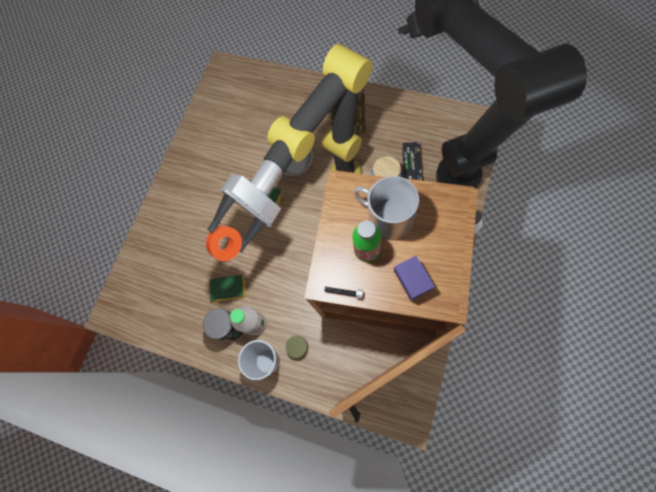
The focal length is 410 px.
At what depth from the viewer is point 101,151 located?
6.779 feet

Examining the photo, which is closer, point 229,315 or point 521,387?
point 229,315

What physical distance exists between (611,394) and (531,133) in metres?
1.122

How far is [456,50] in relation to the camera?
2.037m

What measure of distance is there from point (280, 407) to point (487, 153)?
4.014 ft

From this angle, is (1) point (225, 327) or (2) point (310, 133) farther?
(1) point (225, 327)

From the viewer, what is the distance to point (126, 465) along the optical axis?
695 mm

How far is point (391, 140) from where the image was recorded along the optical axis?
1.227 meters

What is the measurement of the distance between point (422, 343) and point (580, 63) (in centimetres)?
68.8

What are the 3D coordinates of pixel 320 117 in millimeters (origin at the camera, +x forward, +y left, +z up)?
(842, 16, 262)

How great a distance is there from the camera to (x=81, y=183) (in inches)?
79.63

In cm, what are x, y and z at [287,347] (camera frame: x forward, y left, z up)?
(105.0, 10.3, -25.8)

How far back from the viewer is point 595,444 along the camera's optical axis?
148.9 centimetres

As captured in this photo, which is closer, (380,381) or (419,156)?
(380,381)

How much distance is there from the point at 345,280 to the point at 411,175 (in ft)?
1.534

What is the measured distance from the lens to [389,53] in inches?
81.48

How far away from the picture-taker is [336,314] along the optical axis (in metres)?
1.077
